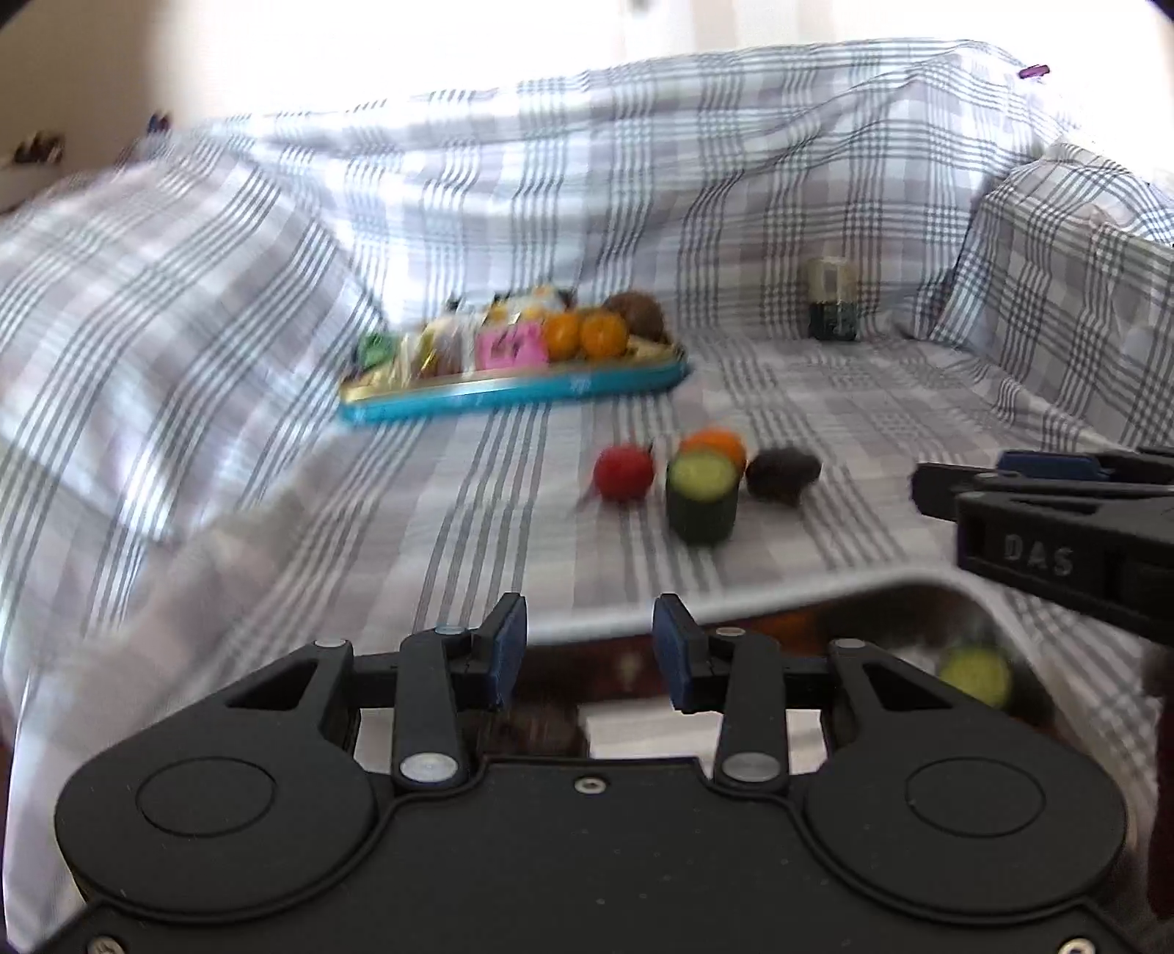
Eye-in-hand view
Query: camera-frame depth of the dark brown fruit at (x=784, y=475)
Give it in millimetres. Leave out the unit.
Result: 288
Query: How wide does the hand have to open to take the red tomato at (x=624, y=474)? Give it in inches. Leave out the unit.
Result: 1.4
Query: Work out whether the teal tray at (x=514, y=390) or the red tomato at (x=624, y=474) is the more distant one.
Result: teal tray
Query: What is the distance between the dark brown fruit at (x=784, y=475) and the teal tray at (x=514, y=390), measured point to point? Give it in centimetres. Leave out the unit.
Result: 22.9
